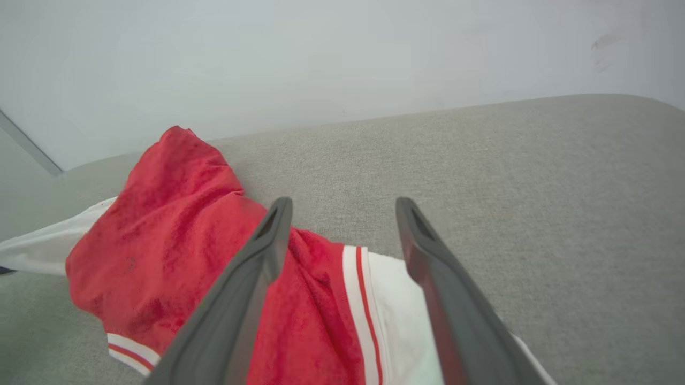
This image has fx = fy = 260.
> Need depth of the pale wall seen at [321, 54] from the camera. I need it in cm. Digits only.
50
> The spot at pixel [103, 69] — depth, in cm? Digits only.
57
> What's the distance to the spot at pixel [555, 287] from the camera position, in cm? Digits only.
16
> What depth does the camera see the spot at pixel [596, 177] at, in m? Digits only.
0.22
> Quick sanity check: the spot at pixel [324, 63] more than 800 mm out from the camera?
no
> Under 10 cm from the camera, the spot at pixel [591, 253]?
no
